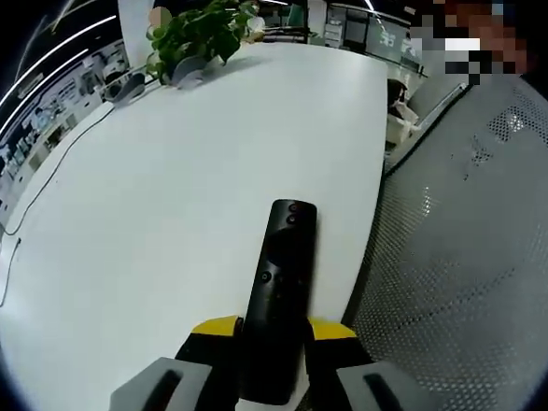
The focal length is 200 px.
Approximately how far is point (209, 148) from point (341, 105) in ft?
0.797

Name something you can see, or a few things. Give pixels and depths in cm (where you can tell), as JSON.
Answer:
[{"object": "desk", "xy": [154, 213], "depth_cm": 17.2}, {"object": "plant", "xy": [195, 36]}]

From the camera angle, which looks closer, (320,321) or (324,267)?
(320,321)

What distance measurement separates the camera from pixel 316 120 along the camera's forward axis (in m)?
0.267

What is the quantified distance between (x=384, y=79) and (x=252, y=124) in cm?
56.4

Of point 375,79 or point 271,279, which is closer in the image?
point 271,279

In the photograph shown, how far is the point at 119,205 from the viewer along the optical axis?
0.183 metres

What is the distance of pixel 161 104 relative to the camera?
1.202 ft

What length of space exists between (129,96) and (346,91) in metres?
0.626

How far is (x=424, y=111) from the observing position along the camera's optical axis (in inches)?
24.59

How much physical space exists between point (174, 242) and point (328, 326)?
0.137 metres

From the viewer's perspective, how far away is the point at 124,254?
0.145 meters

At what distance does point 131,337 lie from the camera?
99 millimetres

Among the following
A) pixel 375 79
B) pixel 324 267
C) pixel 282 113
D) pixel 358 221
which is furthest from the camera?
pixel 375 79

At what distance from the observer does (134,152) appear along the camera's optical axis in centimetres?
24.6

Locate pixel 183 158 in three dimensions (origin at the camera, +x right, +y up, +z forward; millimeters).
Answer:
(-112, 60, 223)

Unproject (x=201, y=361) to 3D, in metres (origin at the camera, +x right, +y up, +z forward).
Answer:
(-0.030, -0.061, 0.057)

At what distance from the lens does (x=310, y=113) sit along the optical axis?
0.283 metres
